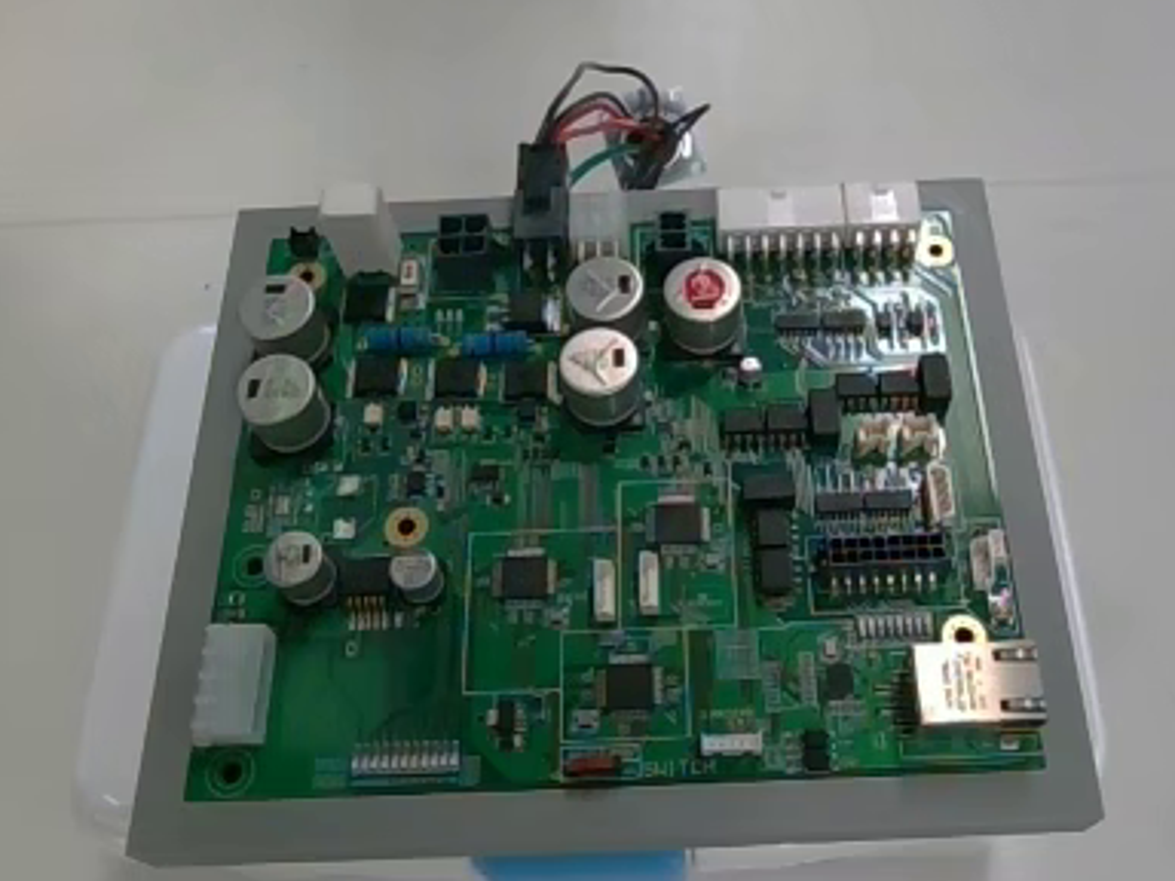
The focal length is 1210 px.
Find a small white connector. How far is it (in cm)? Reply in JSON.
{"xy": [234, 674], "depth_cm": 24.4}
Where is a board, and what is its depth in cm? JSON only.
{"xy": [790, 579], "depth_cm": 25.1}
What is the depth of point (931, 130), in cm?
51.2
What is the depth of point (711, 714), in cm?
24.3
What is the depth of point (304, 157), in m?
0.51
